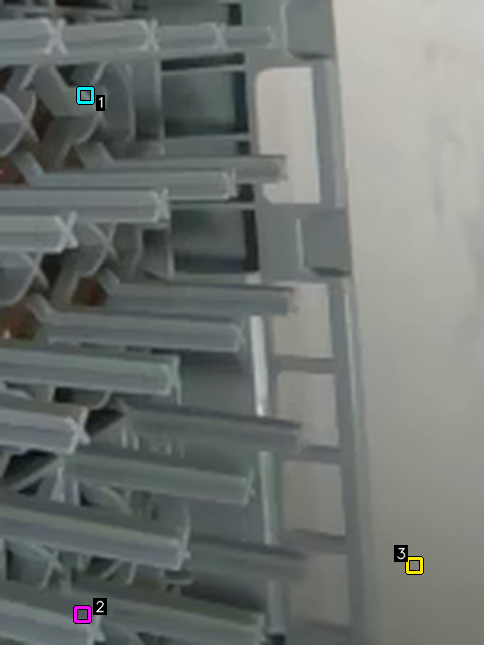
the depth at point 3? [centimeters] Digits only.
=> 65.0
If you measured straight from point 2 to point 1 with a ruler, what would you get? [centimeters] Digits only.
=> 20.4
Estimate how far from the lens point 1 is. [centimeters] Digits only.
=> 42.2
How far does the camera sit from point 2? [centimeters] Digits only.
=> 30.5
